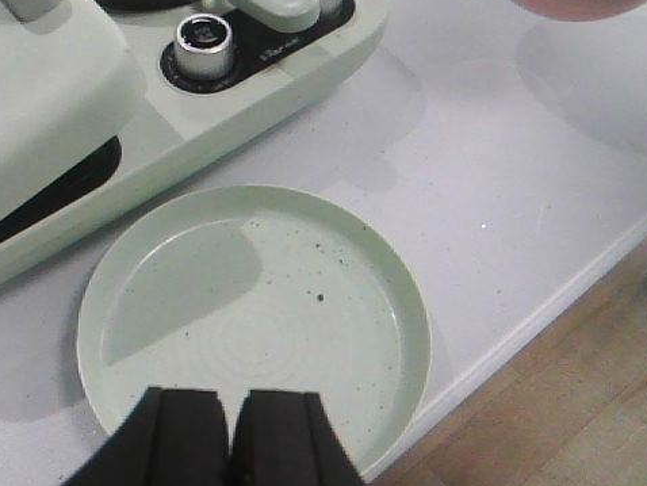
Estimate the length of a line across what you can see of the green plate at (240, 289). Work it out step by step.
True size ≈ 18.4 cm
Edge pixels: (86, 291), (429, 348)
Size in the image = √((429 − 86)² + (348 − 291)²) = 348 px
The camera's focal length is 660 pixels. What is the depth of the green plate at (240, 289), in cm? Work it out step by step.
Distance = focal length × true size / size in the image = 660 × 18.4 / 348 = 34.9 cm
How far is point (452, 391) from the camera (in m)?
0.355
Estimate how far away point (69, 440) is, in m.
0.339
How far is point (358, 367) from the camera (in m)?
0.354
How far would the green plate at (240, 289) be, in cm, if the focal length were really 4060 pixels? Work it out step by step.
Distance = focal length × true size / size in the image = 4060 × 18.4 / 348 = 214.7 cm
